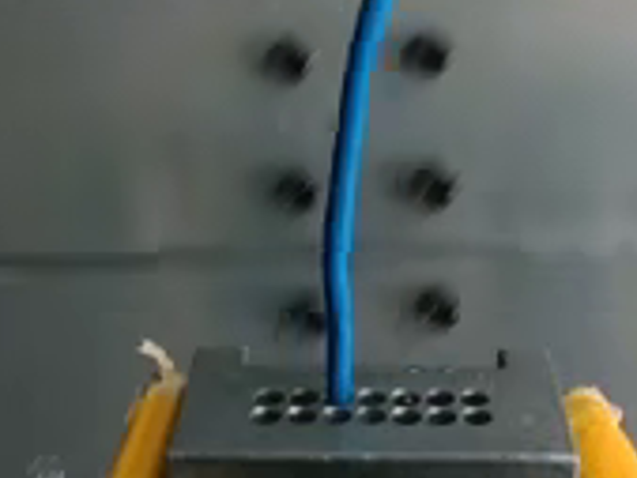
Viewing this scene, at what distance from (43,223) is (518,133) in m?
0.109

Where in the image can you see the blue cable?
(356, 148)

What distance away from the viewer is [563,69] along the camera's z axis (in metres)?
0.247

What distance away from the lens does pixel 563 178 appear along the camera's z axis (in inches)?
9.98

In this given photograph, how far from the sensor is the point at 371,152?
254 millimetres

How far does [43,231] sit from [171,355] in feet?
0.135

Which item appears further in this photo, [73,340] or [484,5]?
[73,340]

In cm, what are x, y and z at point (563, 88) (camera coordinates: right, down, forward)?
(5.4, -3.3, 24.9)

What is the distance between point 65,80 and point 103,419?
81mm

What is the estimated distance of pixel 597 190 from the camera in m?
0.254

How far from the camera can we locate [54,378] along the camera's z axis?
27.0 cm

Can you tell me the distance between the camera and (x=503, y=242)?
0.258 m

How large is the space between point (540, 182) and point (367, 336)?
0.054 m

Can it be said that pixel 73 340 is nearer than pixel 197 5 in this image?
No

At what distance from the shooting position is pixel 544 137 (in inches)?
9.90

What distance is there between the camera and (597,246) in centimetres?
25.7

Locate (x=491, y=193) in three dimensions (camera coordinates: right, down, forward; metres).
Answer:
(0.039, -0.010, 0.255)
